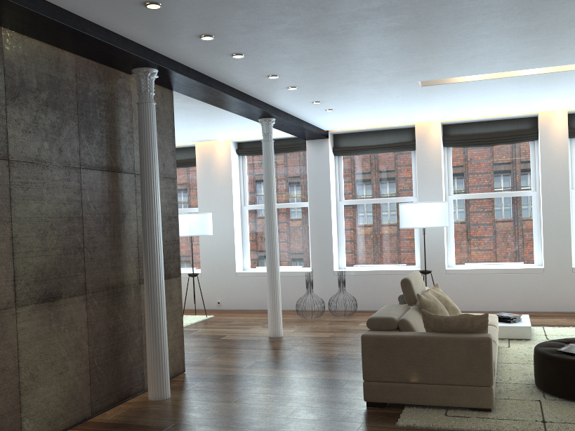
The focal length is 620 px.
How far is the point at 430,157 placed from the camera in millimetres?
9880

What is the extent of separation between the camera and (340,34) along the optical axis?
5.02 meters

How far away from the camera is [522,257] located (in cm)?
974

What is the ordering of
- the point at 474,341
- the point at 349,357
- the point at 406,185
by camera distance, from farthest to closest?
the point at 406,185, the point at 349,357, the point at 474,341

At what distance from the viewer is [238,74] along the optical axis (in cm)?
624

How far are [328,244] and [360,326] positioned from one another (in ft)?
6.71

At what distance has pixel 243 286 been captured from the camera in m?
11.0

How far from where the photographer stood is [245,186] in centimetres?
1134

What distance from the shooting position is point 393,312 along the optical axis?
5.34 meters

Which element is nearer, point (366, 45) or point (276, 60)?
point (366, 45)

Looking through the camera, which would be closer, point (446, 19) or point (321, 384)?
point (446, 19)

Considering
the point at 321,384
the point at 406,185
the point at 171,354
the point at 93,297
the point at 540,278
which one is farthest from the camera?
the point at 406,185

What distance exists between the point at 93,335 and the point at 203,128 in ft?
16.7

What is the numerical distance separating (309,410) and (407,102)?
4.55 meters

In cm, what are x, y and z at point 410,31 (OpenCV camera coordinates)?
(98, -147, 502)

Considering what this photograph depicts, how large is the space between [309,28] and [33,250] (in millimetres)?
2637

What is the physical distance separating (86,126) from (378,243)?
6376mm

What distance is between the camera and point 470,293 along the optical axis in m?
9.67

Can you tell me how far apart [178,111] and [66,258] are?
3.74 metres

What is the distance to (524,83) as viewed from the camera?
7148 mm

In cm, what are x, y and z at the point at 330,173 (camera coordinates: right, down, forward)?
(72, -70, 1044)

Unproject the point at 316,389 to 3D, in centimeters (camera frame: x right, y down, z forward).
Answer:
(26, 156, 555)
